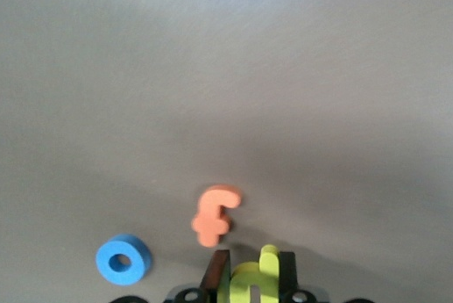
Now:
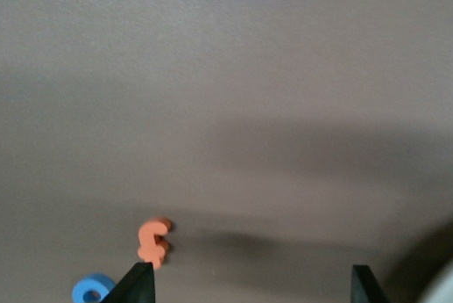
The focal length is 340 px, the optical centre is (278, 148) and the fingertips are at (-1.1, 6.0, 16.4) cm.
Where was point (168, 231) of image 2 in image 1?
[238, 205]
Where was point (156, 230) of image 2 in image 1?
[223, 201]
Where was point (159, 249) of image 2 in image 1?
[220, 224]
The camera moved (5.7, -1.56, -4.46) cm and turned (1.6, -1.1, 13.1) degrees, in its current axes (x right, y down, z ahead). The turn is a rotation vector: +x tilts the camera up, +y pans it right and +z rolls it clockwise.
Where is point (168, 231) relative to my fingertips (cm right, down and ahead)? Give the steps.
In image 1: (238, 205)
Lens distortion: small
Corrected for the turn = (238, 205) rotated by (-1.6, 1.1, -13.1) degrees = (259, 222)
Disparity in x = 259 - 168 = 91 px
Pixels from centre = 259 - 278 = -19 px
Depth = (focal length · move right - pixels from centre · move ahead) / disparity = (340 · 5.7 - (-19) · (-4.46)) / 91 = (1938 - 84.74) / 91 = 1853.26 / 91 = 20.4 cm
Right of the camera = (x - centre x) · depth / focal length = (168 - 278) · 20.4 / 340 = -6.6 cm
Down from the camera = (y - centre y) · depth / focal length = (231 - 148) · 20.4 / 340 = 5.0 cm
From the fingertips = (right, down, depth) - fingertips = (-6.6, 5.0, 20.4) - (-1.1, 6.0, 16.4) = (-5.5, -1.0, 4.0) cm
Between the fingers? no
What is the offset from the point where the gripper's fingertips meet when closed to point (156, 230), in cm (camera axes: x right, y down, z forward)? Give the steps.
In image 1: (223, 201)
Lens distortion: small
Corrected for the turn = (223, 201) rotated by (-1.6, 1.1, -13.1) degrees = (244, 221)
Disparity in x = 244 - 156 = 88 px
Pixels from centre = 244 - 278 = -34 px
Depth = (focal length · move right - pixels from centre · move ahead) / disparity = (340 · 5.7 - (-34) · (-4.46)) / 88 = (1938 - 151.64) / 88 = 1786.36 / 88 = 20.3 cm
Right of the camera = (x - centre x) · depth / focal length = (156 - 278) · 20.3 / 340 = -7.3 cm
Down from the camera = (y - centre y) · depth / focal length = (230 - 148) · 20.3 / 340 = 4.9 cm
From the fingertips = (right, down, depth) - fingertips = (-7.3, 4.9, 20.3) - (-1.1, 6.0, 16.4) = (-6.2, -1.1, 3.9) cm
Between the fingers? no
